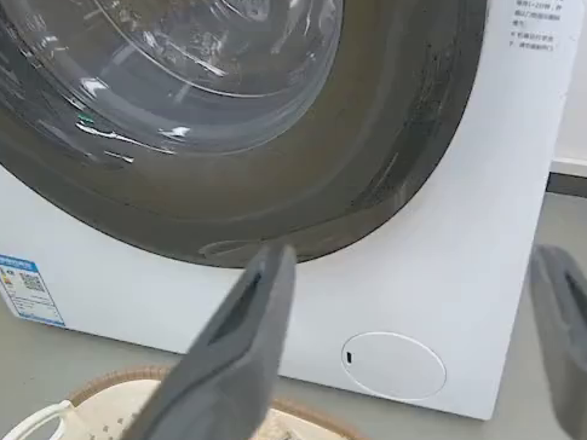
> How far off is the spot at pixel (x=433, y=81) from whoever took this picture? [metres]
0.366 metres
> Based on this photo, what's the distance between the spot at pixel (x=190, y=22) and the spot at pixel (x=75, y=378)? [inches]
18.4 inches
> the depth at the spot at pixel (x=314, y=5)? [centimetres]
46.2 centimetres
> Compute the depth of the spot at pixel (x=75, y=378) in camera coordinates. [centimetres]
76.3 centimetres
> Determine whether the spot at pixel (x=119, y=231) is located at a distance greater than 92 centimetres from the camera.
no
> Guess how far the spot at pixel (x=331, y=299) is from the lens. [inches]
23.2 inches
